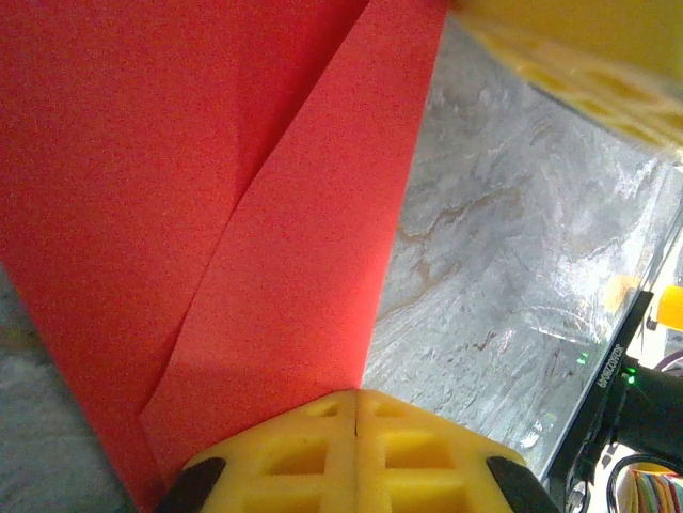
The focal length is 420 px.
Input: Answer this for the image: the point at [191, 397] closer to the camera than the point at [661, 482]? Return a boolean.
Output: True
Input: camera to the point at [541, 81] distance pls
(in centimetres)
Output: 8.2 cm.
Input: How far does the camera sit from the point at [525, 228]? (in centimetres)
Output: 14.6 cm.
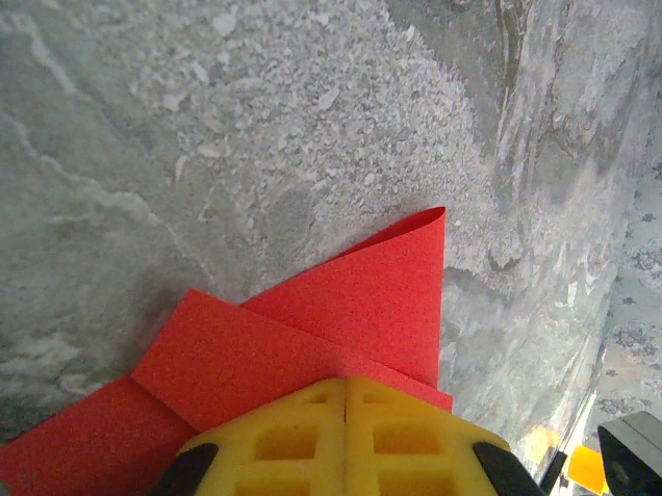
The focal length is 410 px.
Input: Answer this for the image: the point at [505, 349] closer to the camera than the point at [252, 434]? Return a boolean.
Output: False
Input: camera to the point at [313, 298] distance pls
(in centimetres)
Output: 8.2 cm.
Input: How far does the camera sit from the point at [346, 209]? (in centimetres)
Output: 8.5 cm.
